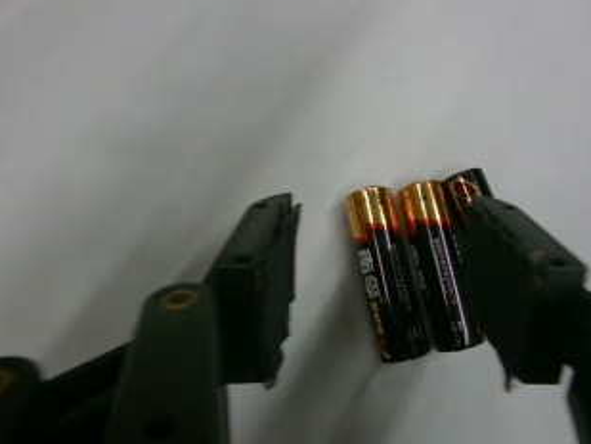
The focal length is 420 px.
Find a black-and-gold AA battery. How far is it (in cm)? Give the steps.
Position in the image: (402, 343)
Endpoints: (367, 187), (406, 359)
Apparent size = √((406 − 367)² + (359 − 187)²) = 176 px
Real size ≈ 4.9 cm
Distance from the camera = focal length × real size ÷ apparent size = 420 × 4.9 ÷ 176 = 11.7 cm
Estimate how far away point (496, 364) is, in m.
0.126
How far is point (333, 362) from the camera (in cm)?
12.1
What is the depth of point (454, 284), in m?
0.116
